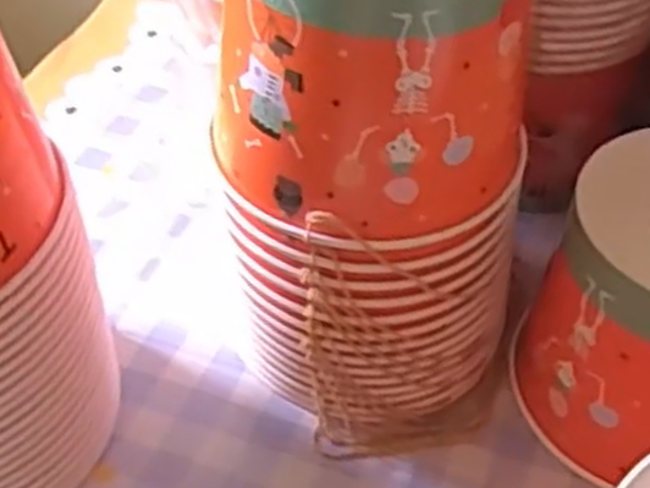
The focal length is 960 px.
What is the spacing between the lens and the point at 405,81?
39.0 cm

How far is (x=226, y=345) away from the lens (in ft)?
1.935

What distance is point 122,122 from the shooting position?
0.747 m

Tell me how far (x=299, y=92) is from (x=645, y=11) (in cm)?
24.6

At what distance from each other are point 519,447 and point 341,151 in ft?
0.711

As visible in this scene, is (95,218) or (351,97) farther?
(95,218)

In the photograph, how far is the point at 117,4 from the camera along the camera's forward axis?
0.858 metres

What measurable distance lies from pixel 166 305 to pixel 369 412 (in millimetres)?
161

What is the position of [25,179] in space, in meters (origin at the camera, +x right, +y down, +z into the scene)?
(-0.128, -0.029, 0.424)

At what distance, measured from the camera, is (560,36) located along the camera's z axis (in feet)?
1.765

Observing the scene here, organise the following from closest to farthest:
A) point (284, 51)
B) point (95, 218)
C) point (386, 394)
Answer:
1. point (284, 51)
2. point (386, 394)
3. point (95, 218)

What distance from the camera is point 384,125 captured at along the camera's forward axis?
0.406m

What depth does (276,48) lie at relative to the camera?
39.8 cm

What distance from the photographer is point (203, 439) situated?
1.784 ft

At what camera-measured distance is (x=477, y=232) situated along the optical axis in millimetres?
475

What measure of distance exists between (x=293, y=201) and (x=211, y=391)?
0.167 m

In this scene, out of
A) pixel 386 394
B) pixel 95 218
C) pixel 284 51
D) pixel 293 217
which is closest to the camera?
pixel 284 51

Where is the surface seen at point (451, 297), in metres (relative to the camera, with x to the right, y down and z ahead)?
(0.065, 0.027, 0.491)

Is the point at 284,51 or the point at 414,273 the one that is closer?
the point at 284,51

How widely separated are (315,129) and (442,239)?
3.39 inches

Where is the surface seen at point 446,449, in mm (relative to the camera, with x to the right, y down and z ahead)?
(67, 112, 533)

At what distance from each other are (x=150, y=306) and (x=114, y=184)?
0.404ft
